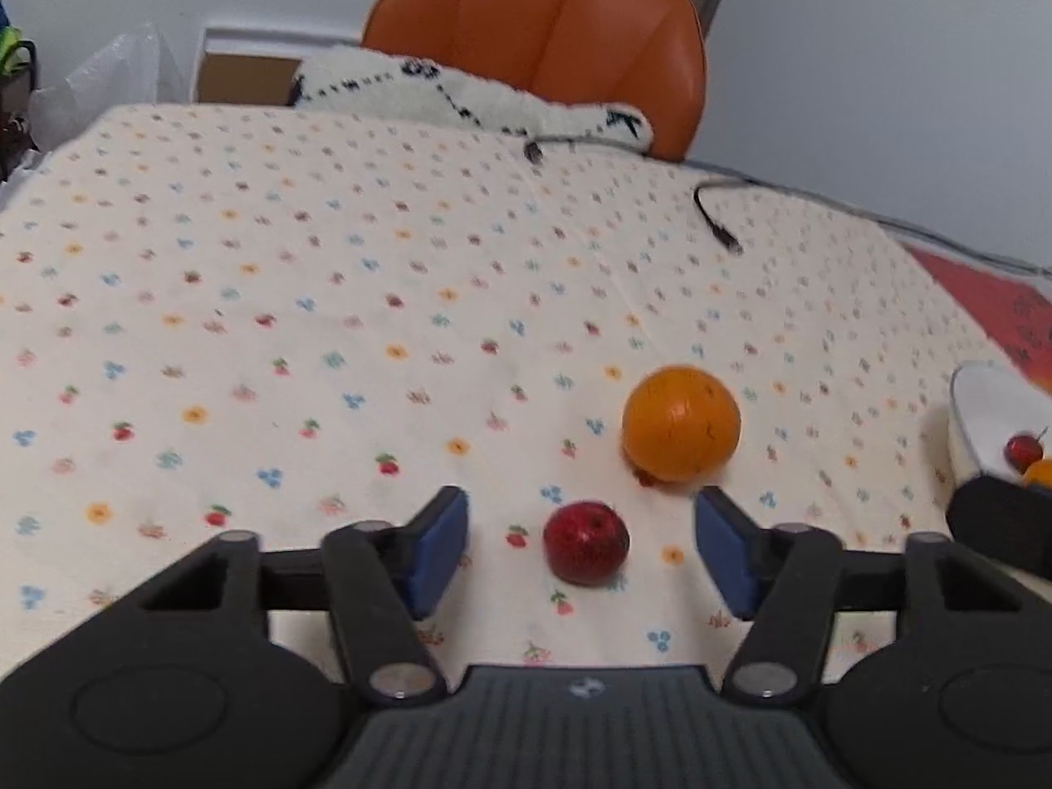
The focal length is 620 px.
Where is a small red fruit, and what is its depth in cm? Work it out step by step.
Position in the image: (586, 541)
Opposite edges: (543, 544), (629, 544)
Apparent size = 629 - 543 = 86 px
Actual size: about 2.5 cm
Depth = focal length * actual size / apparent size = 620 * 2.5 / 86 = 18.0 cm
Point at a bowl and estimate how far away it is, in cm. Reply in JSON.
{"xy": [974, 391], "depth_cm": 30.5}
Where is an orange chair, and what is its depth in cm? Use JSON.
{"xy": [540, 22], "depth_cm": 79.8}
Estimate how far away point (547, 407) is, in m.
0.231
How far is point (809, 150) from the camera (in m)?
1.314
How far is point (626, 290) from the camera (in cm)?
32.1
